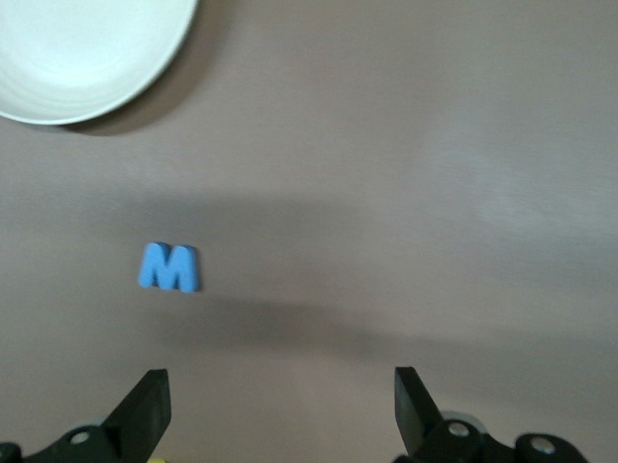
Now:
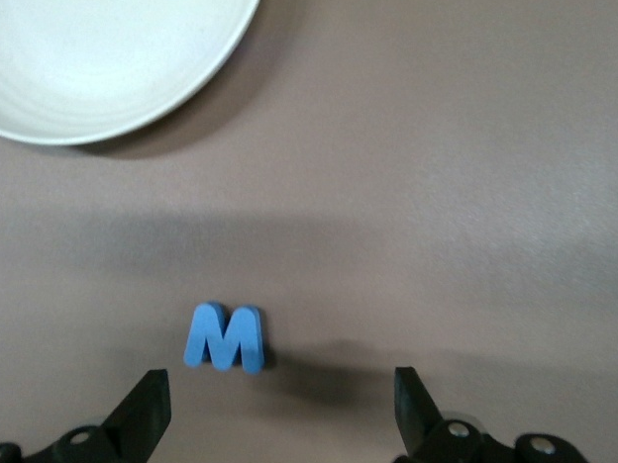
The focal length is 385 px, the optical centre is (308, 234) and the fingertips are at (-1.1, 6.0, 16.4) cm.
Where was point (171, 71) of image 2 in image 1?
[129, 70]
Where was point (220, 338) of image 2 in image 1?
[163, 267]
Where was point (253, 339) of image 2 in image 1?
[187, 268]
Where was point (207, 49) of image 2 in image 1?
[156, 54]
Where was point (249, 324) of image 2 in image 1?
[184, 257]
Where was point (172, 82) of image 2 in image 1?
[130, 79]
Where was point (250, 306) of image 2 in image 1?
[186, 245]
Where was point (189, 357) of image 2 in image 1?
[142, 280]
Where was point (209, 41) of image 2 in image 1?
[157, 47]
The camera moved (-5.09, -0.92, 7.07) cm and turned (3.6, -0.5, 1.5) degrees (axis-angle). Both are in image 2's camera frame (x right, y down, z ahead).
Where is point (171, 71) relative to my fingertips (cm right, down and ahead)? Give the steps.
Match in image 1: (129, 70)
Lens distortion: small
With the camera's turn undone = (129, 70) rotated by (-3.6, 0.5, -1.5) degrees = (133, 103)
Shift in x = 133 − 171 = -38 px
Pixels from centre = 133 − 308 = -175 px
Depth = (focal length × move right − pixels from centre × move ahead) / shift = (385 × (-5.09) − (-175) × 7.07) / (-38) = (-1959.65 − (-1237.25)) / (-38) = -722.4 / (-38) = 19.0 cm
Right of the camera = (x − centre x) × depth / focal length = (171 − 308) × 19.0 / 385 = -6.8 cm
Down from the camera = (y − centre y) × depth / focal length = (71 − 234) × 19.0 / 385 = -8.0 cm
Offset = (right, down, depth) − fingertips = (-6.8, -8.0, 19.0) − (-1.1, 6.0, 16.4) = (-5.7, -14.0, 2.6) cm
Would the fingertips close on that exact spot? no
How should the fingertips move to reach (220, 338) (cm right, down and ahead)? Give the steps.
Match in image 1: (163, 267)
Lens distortion: small
With the camera's turn undone = (163, 267) rotated by (-3.6, 0.5, -1.5) degrees = (167, 295)
Shift in x = 167 − 220 = -53 px
Pixels from centre = 167 − 308 = -141 px
Depth = (focal length × move right − pixels from centre × move ahead) / shift = (385 × (-5.09) − (-141) × 7.07) / (-53) = (-1959.65 − (-996.87)) / (-53) = -962.78 / (-53) = 18.2 cm
Right of the camera = (x − centre x) × depth / focal length = (220 − 308) × 18.2 / 385 = -4.2 cm
Down from the camera = (y − centre y) × depth / focal length = (338 − 234) × 18.2 / 385 = 4.9 cm
Offset = (right, down, depth) − fingertips = (-4.2, 4.9, 18.2) − (-1.1, 6.0, 16.4) = (-3.1, -1.1, 1.8) cm
Would the fingertips close on that exact spot? no
